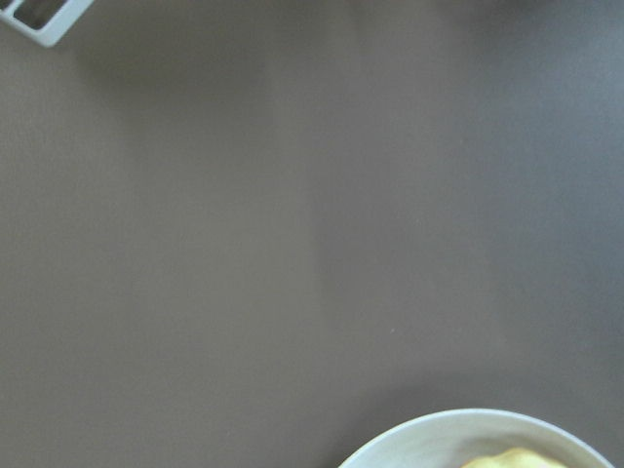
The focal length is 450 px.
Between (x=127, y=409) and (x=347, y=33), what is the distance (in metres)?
0.26

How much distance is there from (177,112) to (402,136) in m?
0.14

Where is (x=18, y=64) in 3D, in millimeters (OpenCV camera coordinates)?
(-177, -103, 271)

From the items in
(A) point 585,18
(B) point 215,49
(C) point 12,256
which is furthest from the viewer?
(A) point 585,18

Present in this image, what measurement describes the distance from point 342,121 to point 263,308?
0.12m

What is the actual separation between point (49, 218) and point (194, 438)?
0.483 feet

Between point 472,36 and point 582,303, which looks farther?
point 472,36

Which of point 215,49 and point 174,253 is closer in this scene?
point 174,253

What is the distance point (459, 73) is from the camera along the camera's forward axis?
11.33 inches

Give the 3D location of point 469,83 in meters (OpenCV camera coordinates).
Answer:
(0.099, -0.097, 0.287)

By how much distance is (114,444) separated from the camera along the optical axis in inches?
9.50

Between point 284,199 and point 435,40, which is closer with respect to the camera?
point 284,199

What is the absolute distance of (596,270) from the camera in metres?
0.27

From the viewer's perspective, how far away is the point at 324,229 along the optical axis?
266mm

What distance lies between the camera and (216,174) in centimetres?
26.7

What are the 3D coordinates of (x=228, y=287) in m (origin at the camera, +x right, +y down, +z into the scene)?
(-0.048, 0.029, 0.257)

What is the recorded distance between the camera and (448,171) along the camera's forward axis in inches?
10.89

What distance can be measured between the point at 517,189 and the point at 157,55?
23.5cm

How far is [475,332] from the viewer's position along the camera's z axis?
26.3cm

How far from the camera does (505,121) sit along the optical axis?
0.28 m

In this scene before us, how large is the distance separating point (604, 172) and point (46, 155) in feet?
1.11

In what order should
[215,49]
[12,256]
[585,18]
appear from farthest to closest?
[585,18]
[215,49]
[12,256]

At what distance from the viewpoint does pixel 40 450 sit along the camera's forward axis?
23.8cm
